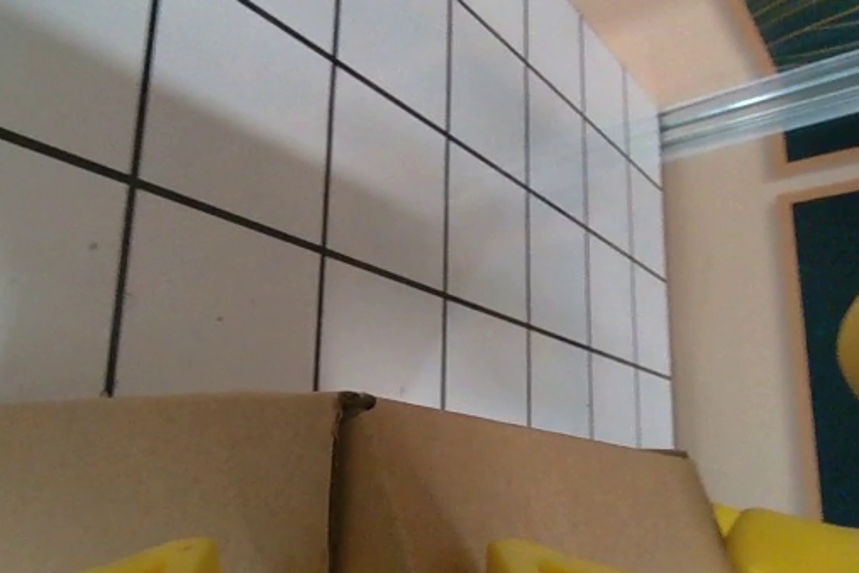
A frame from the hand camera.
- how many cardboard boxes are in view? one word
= One
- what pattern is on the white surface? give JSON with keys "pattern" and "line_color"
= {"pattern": "grid", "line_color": "black"}
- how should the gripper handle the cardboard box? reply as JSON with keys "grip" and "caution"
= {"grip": "pinch one wall near its top edge", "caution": "use light force so the cardboard doesn't crush"}
- In this wrist-cam shot, is the paper box at pixel (170,494) on the left or the right side of the fingers?
= left
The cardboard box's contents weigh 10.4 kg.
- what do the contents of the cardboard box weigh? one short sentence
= The contents weigh 10.4 kg.
